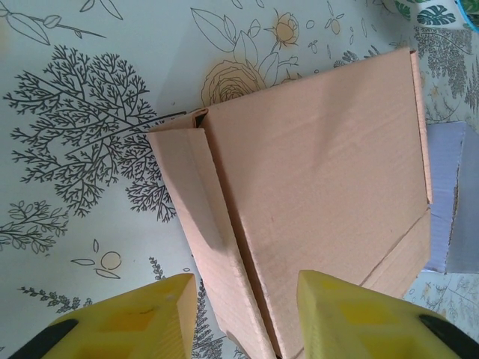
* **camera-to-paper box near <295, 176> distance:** 10.9 centimeters
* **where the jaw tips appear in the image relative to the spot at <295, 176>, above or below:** below
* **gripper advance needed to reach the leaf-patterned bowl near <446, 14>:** 14.3 centimeters
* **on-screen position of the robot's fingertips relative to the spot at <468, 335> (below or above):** above
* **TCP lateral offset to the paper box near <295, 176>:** 1.8 centimeters to the right
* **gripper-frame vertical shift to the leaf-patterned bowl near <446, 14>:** 8.6 centimeters up
